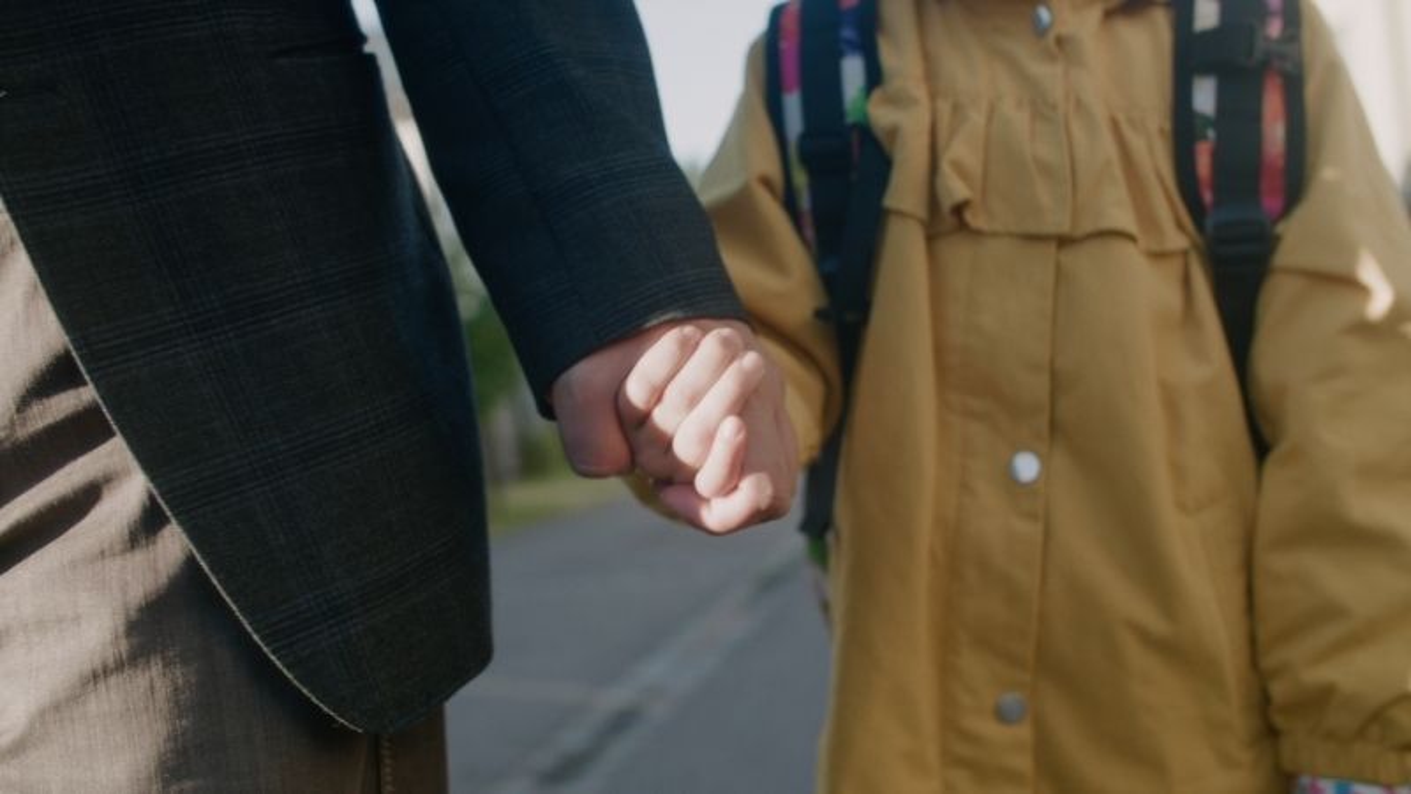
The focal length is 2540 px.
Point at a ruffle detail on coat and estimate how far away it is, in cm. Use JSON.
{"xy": [1032, 166], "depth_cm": 132.9}
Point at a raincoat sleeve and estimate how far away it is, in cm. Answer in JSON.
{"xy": [771, 262], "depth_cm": 134.7}
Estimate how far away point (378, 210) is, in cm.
105.4
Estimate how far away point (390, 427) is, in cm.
103.5
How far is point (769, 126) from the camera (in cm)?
136.9
